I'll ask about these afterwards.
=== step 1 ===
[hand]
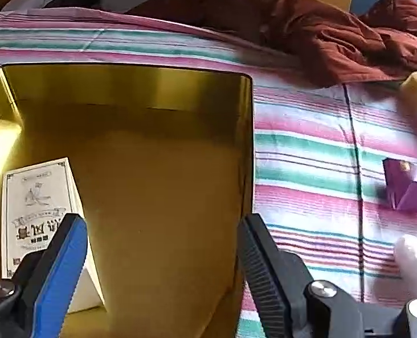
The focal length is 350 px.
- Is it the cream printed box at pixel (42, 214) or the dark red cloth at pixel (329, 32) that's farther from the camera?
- That would be the dark red cloth.
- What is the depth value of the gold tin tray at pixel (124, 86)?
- Estimated at 342 millimetres.
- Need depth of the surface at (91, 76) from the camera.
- About 336 millimetres from the camera.
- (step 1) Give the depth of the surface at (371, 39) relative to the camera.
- 402 millimetres.
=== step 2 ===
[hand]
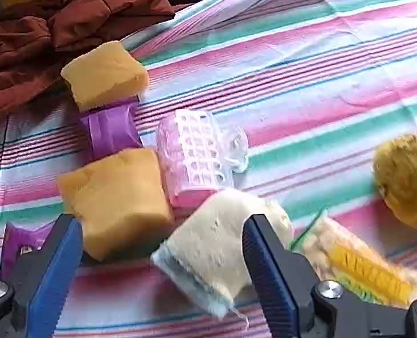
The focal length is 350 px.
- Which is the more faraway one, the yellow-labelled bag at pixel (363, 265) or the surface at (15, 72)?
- The surface at (15, 72) is farther.
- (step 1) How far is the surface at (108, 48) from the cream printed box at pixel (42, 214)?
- Around 316 millimetres, point to point.
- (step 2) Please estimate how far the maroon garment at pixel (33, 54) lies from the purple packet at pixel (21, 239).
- Estimated: 203 millimetres.
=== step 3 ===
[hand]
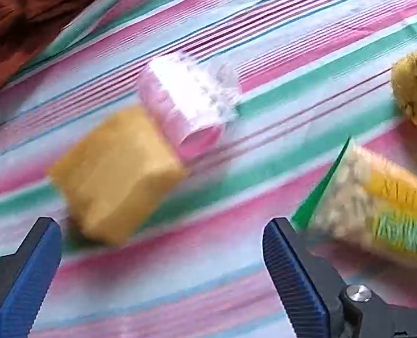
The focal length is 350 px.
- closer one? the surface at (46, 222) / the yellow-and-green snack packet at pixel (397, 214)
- That would be the surface at (46, 222).
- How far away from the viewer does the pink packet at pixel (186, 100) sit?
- The pink packet at pixel (186, 100) sits about 205 millimetres away.
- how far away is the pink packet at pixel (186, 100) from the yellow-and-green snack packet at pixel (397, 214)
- About 137 millimetres.
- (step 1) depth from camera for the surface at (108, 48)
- Roughly 446 millimetres.
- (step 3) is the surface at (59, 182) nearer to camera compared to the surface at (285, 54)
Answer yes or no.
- Yes
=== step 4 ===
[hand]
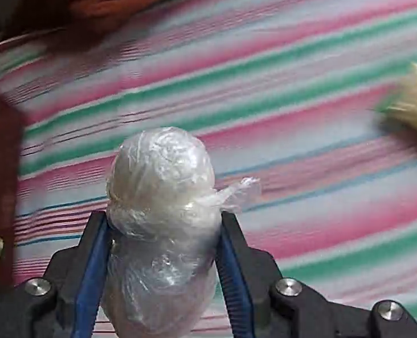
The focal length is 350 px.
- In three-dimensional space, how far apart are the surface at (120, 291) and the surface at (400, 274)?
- 179 millimetres or so.
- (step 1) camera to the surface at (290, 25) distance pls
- Roughly 397 millimetres from the viewpoint.
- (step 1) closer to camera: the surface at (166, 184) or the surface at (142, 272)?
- The surface at (142, 272) is nearer.
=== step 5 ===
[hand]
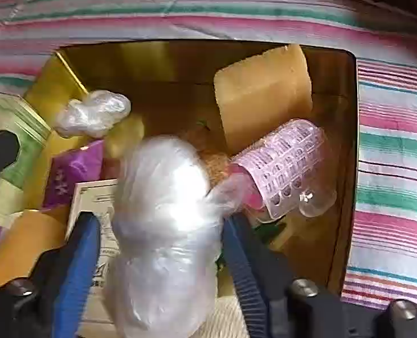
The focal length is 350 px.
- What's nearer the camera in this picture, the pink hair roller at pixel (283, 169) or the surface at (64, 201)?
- It looks like the pink hair roller at pixel (283, 169) is nearer.
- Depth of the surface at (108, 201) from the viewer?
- 208 millimetres or so.
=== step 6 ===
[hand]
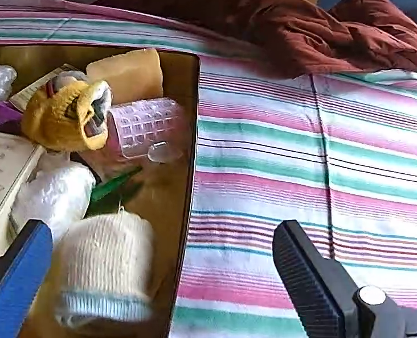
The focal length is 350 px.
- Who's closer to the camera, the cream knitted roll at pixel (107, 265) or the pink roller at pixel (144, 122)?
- That's the cream knitted roll.
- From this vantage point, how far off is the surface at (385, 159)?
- About 329 millimetres.
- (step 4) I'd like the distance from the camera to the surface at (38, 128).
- It's 356 millimetres away.
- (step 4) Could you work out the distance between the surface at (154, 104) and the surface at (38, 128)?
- About 146 millimetres apart.
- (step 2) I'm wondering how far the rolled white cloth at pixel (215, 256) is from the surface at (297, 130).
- That's roughly 123 millimetres.
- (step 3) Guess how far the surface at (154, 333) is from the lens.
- 188 millimetres from the camera.
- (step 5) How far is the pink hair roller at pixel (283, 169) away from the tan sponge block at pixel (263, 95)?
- Roughly 52 millimetres.
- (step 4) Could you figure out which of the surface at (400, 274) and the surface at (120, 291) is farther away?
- I'd go with the surface at (400, 274).
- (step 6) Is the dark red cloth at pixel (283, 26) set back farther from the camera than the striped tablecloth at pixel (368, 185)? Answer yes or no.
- Yes
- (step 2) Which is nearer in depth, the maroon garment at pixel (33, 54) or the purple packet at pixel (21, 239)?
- The purple packet is in front.
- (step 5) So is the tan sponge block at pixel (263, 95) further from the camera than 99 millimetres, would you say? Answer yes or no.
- Yes
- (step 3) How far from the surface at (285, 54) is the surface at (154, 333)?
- Close to 203 millimetres.
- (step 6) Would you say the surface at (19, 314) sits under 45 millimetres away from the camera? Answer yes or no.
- No
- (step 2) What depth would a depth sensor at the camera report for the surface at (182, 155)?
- The depth is 232 millimetres.
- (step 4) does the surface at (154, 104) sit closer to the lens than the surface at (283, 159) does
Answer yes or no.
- No
